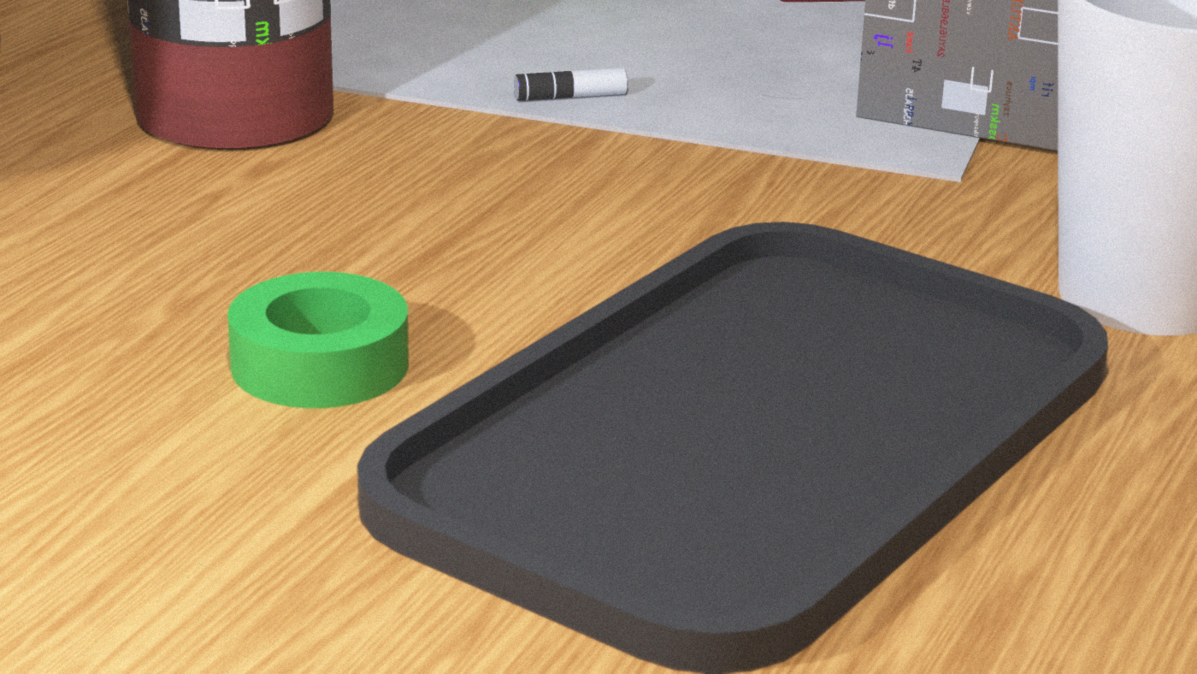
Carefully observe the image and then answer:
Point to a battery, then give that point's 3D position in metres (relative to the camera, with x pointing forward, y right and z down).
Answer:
(570, 84), at (0.911, -0.011, -0.100)

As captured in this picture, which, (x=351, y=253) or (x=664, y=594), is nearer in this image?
(x=664, y=594)

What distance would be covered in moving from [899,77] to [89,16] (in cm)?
35.2

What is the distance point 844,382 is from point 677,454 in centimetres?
7.0

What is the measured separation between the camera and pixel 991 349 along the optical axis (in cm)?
73.2

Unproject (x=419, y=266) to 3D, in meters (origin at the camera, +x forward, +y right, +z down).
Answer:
(0.783, -0.061, -0.024)

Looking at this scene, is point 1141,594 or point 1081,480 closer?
point 1141,594

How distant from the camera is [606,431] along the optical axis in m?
0.68

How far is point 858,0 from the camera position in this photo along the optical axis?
3.374 feet

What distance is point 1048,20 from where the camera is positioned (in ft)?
2.82

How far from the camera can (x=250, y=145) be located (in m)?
0.86

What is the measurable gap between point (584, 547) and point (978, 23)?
0.34m

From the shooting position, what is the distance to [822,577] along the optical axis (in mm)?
596

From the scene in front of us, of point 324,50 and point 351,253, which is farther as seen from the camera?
point 324,50

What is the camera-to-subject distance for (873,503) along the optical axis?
2.125 feet

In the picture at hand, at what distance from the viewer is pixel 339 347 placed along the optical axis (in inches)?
27.11

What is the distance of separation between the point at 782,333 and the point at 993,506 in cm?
11.2

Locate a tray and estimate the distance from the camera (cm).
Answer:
(733, 442), 67.6 cm

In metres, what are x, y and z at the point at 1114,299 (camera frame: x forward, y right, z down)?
(0.749, 0.167, -0.012)
